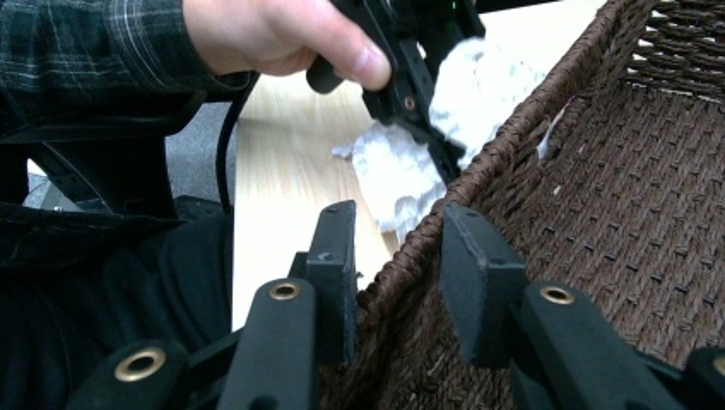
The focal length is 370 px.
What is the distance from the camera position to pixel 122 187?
38.4 cm

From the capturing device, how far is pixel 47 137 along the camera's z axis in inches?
12.23

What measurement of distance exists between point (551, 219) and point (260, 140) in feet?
0.766

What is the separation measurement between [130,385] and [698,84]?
0.370 m

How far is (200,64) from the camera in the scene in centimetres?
24.3

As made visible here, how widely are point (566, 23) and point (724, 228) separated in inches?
11.33

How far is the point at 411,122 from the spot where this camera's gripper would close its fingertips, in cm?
8.6

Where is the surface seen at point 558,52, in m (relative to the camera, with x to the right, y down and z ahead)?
(0.199, -0.156, 0.372)

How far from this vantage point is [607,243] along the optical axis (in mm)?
220

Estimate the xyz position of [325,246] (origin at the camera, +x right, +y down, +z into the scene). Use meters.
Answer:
(-0.008, 0.009, 0.081)

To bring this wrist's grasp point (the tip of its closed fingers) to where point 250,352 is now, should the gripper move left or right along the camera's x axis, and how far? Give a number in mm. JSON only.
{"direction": "left", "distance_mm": 26}

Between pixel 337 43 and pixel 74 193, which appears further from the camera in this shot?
pixel 74 193

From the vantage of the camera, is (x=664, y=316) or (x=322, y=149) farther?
(x=322, y=149)

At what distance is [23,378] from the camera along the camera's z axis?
0.671ft

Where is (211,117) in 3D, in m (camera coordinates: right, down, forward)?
(-0.563, -0.336, 1.388)

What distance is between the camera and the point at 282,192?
0.280 meters

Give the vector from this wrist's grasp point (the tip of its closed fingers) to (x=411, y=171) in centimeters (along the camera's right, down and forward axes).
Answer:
(1.8, -2.7, 8.5)

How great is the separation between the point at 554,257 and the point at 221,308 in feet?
0.815

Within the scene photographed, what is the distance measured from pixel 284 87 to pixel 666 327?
345mm

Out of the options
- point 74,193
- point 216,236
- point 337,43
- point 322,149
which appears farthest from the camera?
point 74,193

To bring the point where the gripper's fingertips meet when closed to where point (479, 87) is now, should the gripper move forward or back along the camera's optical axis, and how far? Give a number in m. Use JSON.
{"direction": "forward", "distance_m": 0.057}

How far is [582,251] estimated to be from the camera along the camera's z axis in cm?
21.8

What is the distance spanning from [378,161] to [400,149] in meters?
0.016

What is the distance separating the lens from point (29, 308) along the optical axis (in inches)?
9.50

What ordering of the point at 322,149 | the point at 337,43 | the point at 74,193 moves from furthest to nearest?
the point at 74,193 > the point at 322,149 > the point at 337,43

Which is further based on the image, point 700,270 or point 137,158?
point 137,158

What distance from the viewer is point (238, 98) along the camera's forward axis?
0.330m
